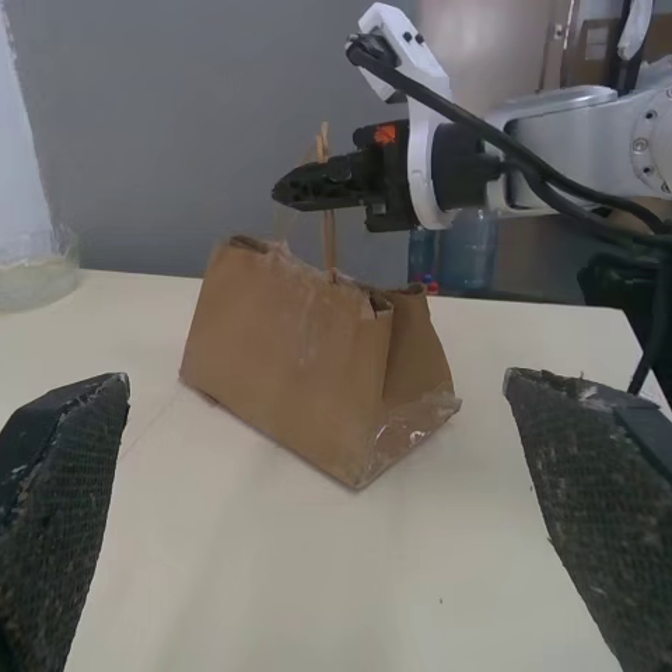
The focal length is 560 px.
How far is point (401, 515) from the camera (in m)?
0.338
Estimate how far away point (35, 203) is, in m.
0.849
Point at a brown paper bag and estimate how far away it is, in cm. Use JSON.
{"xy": [335, 367], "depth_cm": 35.3}
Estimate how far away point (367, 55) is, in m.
0.264
